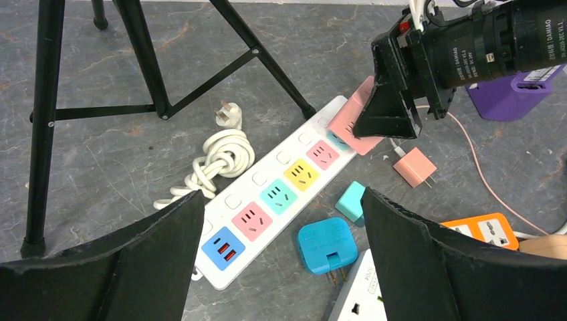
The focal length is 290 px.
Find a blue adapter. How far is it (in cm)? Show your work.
Position in the image: (325, 241)
Opposite edges: (301, 254), (352, 237)
Size in pixels = √((352 - 301)² + (254 - 237)²) = 54 px
Real size ≈ 6.6 cm
Depth = focal length × real size / size in pixels = 290 × 6.6 / 54 = 35.4 cm
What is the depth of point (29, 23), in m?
0.429
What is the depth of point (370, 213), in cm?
13.7
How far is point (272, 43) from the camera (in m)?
0.497
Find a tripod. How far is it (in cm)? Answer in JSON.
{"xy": [46, 114], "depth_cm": 22.0}
